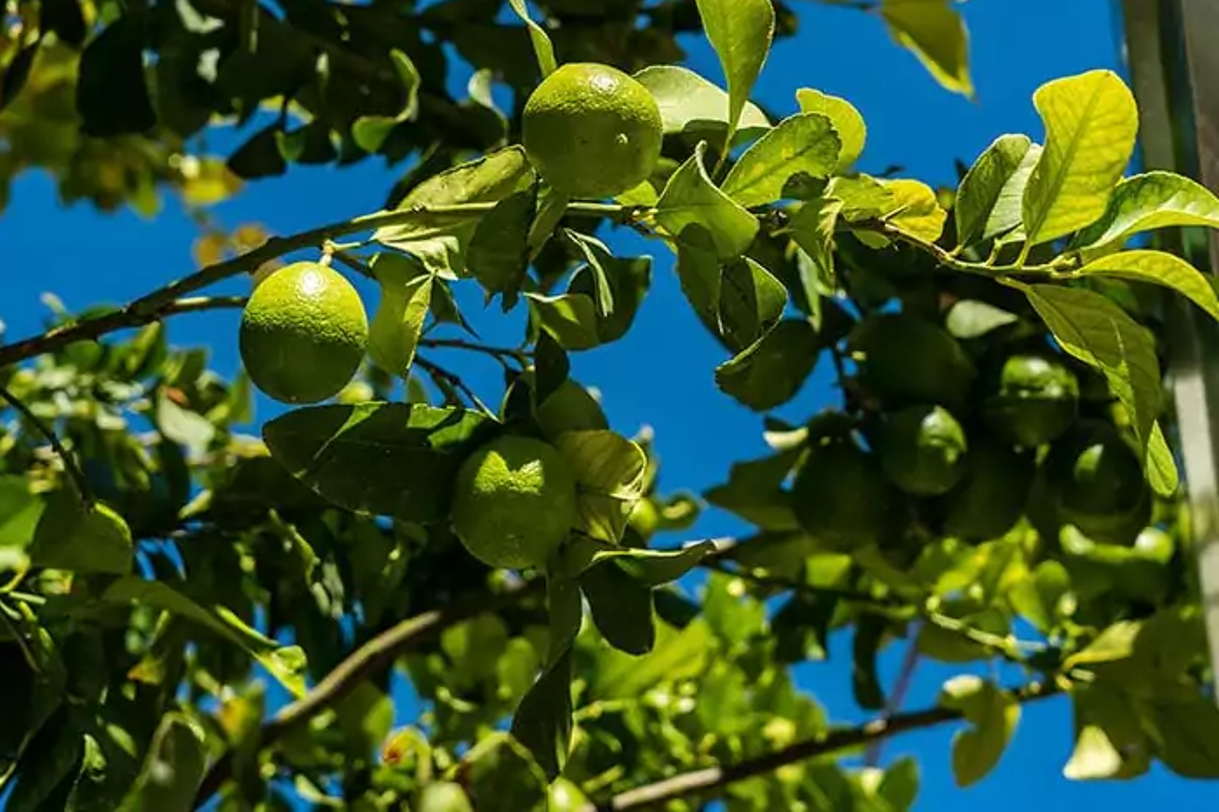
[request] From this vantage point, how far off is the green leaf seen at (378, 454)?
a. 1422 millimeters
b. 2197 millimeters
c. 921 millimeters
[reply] c
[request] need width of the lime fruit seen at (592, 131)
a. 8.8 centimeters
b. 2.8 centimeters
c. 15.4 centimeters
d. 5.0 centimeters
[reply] d
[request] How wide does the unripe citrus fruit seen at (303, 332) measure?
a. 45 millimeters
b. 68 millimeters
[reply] a
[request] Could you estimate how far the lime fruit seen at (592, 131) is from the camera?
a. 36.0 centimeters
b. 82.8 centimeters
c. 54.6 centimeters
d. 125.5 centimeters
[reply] b
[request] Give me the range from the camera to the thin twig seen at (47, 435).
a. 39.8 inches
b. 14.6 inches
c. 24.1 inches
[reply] a
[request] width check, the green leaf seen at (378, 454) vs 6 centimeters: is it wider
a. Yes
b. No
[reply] b
